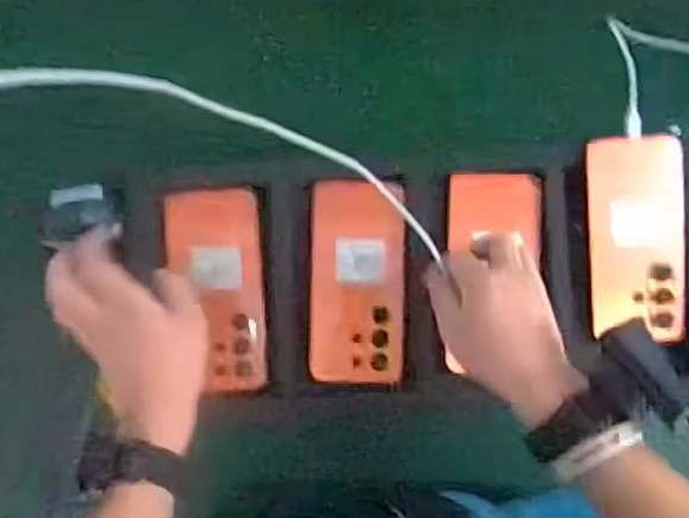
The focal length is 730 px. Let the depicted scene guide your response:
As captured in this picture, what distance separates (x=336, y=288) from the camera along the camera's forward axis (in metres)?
0.62

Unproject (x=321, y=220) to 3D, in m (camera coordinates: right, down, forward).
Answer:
(-0.019, -0.033, 0.613)

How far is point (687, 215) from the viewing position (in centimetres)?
60.6

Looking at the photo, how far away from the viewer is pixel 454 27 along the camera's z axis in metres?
0.58

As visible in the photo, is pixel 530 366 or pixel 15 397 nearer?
pixel 530 366

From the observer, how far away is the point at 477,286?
1.670 feet

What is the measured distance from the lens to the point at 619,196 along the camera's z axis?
0.61 m

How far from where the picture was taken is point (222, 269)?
2.020ft

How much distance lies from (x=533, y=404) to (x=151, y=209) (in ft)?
1.14

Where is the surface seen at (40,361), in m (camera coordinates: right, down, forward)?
(-0.314, 0.106, 0.751)

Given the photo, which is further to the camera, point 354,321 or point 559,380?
point 354,321

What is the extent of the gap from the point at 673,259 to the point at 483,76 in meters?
0.22

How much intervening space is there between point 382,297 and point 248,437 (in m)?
0.16

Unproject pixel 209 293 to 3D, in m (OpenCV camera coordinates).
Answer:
(-0.114, 0.029, 0.616)

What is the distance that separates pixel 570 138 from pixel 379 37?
0.18 metres

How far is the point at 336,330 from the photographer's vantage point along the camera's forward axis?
614 millimetres

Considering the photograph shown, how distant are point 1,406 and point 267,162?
384 mm

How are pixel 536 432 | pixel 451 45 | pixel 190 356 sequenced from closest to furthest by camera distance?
pixel 536 432 → pixel 190 356 → pixel 451 45

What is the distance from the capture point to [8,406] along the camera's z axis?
736 mm

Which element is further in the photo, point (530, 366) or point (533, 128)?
point (533, 128)

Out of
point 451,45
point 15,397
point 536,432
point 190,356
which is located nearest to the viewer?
point 536,432

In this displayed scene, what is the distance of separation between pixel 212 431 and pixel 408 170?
0.895 ft

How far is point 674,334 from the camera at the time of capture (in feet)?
2.01
